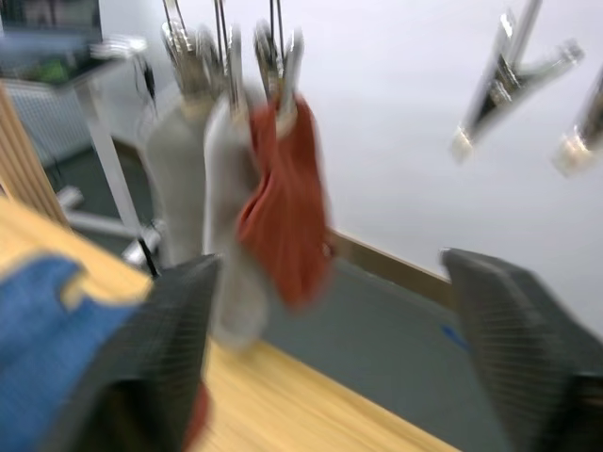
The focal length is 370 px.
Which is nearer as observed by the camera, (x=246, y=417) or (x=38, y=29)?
(x=246, y=417)

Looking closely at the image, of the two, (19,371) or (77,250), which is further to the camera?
(77,250)

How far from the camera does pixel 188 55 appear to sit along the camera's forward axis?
0.691 feet

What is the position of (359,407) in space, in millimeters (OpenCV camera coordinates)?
(38, 120, 241)

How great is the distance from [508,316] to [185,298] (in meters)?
0.065

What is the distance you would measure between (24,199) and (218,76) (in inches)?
14.55

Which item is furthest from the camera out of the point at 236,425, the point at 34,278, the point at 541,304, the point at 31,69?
the point at 31,69

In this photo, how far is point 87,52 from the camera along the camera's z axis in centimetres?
101.2

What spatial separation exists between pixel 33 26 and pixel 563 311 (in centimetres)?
138.4

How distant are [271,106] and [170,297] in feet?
0.506

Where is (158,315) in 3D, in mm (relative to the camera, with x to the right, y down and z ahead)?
(-27, 17, 70)

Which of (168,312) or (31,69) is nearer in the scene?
(168,312)

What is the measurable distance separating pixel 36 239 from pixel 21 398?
0.172 meters

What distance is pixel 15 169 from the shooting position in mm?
430

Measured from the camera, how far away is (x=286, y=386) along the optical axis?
25.1cm

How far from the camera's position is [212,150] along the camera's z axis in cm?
21.1

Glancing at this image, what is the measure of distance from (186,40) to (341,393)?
0.788 ft

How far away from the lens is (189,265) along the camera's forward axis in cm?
9.0

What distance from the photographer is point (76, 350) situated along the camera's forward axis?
10.79 inches

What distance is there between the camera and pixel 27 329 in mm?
285

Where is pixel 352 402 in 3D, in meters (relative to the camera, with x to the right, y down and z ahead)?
(0.034, 0.117, 0.243)

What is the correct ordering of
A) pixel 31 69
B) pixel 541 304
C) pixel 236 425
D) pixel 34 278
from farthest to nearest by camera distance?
pixel 31 69 > pixel 34 278 > pixel 236 425 > pixel 541 304

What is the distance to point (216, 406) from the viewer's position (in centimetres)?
24.1
